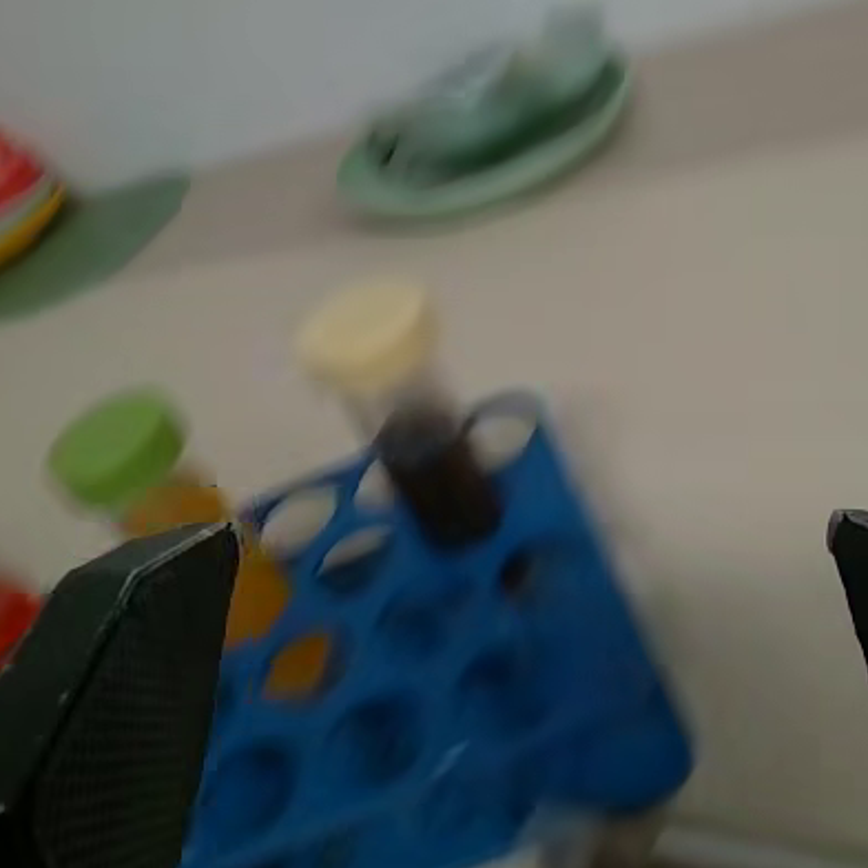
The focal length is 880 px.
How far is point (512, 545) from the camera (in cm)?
23.6
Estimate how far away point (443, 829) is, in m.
0.212
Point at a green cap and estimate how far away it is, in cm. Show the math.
Location: (122, 443)
Edge pixels: (67, 488), (173, 408)
Apparent span = √((173 − 67)² + (488 − 408)²) = 133 px
Actual span ≈ 3.1 cm
Depth = focal length × actual span ÷ apparent span = 880 × 3.1 ÷ 133 = 20.5 cm
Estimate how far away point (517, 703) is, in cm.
20.5
